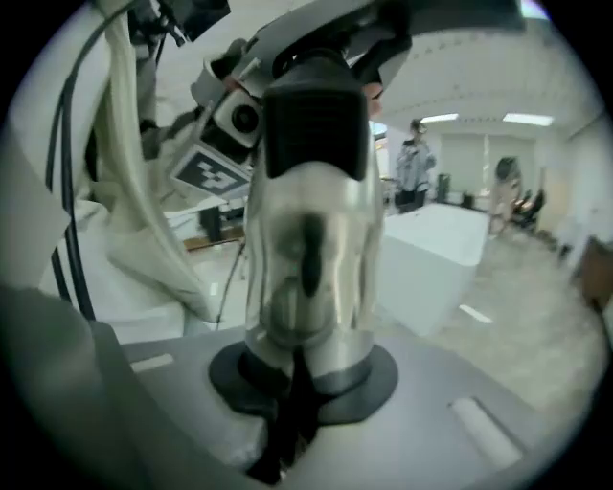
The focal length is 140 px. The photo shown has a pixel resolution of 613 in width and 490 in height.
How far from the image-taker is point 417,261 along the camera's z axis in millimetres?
650

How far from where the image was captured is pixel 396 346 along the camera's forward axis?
2.228ft

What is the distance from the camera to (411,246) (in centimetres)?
66.2

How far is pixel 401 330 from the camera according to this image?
0.762 m

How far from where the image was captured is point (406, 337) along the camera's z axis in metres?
0.715

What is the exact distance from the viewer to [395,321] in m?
0.838

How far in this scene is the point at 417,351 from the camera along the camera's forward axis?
0.613 meters
